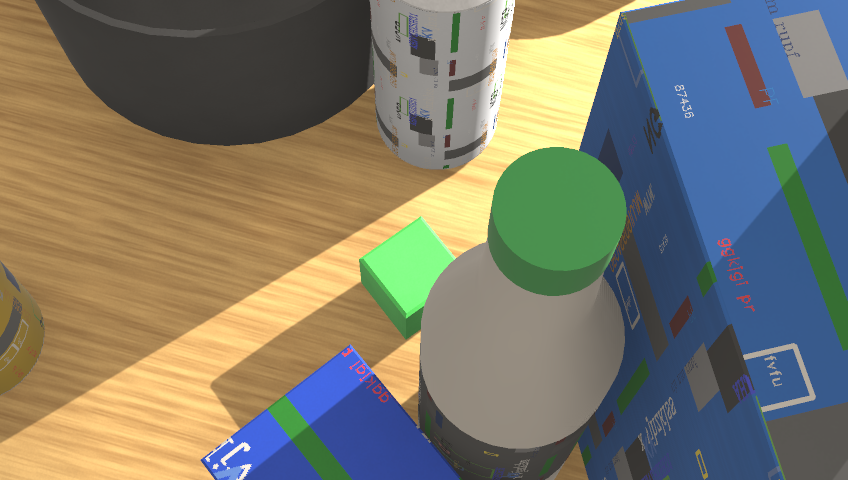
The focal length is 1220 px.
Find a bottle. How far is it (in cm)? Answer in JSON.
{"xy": [526, 323], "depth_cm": 30.3}
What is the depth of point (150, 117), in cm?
51.8
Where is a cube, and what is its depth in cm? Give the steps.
Pixel: (405, 273)
Edges: (377, 303), (447, 249)
Span in pixels = √((447 − 377)² + (303 − 249)²) = 88 px
Physical span ≈ 3.7 cm
Depth = focal length × physical span / span in pixels = 1220 × 3.7 / 88 = 51.3 cm
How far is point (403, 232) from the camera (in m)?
0.485
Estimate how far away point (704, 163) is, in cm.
28.9
